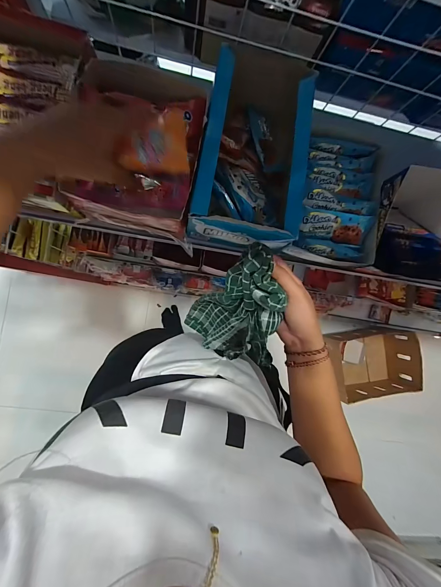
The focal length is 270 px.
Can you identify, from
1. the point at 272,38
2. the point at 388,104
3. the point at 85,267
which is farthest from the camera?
the point at 85,267

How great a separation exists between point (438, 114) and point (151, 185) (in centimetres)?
52.8

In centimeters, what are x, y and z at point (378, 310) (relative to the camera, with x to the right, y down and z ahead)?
(75.7, 8.0, 130.1)

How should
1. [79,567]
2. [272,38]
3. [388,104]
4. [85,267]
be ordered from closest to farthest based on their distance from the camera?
[79,567] < [272,38] < [388,104] < [85,267]

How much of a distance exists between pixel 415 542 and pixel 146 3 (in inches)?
84.72

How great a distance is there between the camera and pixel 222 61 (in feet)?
1.146

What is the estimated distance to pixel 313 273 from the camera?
2.818 feet

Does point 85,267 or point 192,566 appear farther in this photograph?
point 85,267

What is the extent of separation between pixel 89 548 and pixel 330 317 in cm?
140.7

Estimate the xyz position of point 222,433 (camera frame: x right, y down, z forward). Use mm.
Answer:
(2, 119, 230)

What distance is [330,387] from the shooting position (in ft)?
1.141

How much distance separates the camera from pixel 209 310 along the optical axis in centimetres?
41.2

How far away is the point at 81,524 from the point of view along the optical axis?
0.158 m

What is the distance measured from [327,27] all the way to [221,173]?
23.8 cm

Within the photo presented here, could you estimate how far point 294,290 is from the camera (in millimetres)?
321

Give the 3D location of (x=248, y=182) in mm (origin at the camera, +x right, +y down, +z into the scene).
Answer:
(42, -167, 408)

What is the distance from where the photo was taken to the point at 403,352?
1320 mm

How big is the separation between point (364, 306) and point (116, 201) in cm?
125.9

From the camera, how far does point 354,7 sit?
1.116 feet

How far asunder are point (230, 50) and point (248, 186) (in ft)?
0.543

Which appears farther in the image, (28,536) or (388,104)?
(388,104)

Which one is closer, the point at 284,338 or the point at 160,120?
the point at 160,120

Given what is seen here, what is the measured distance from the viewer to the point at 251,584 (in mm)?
160
